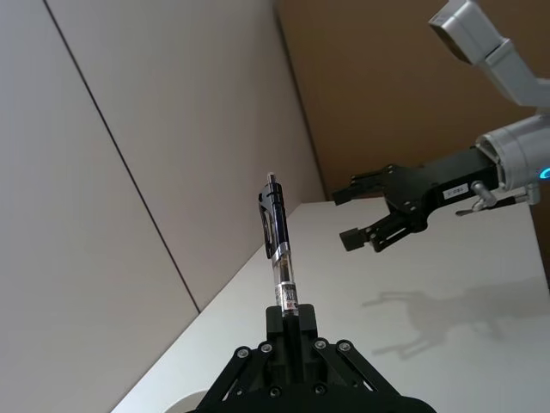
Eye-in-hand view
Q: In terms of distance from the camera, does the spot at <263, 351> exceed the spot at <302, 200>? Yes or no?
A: No
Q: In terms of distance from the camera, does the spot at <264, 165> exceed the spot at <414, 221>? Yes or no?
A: Yes
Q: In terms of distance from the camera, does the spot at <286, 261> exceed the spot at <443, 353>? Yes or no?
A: No
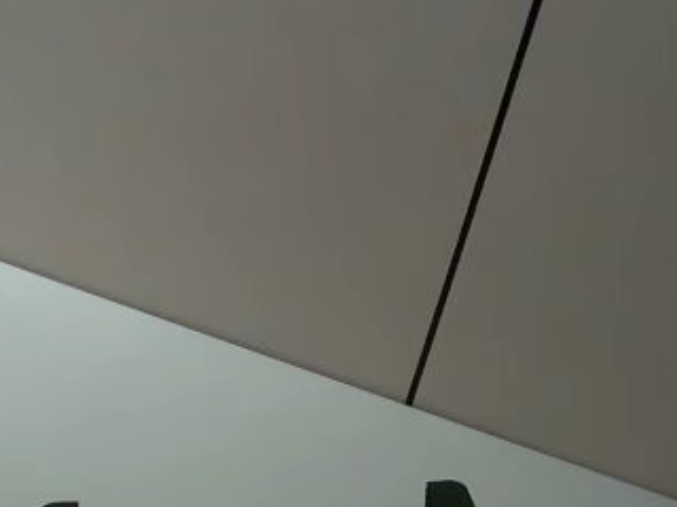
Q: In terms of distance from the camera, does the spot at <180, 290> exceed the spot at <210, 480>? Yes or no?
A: Yes
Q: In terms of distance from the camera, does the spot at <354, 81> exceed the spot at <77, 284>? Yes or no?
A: No
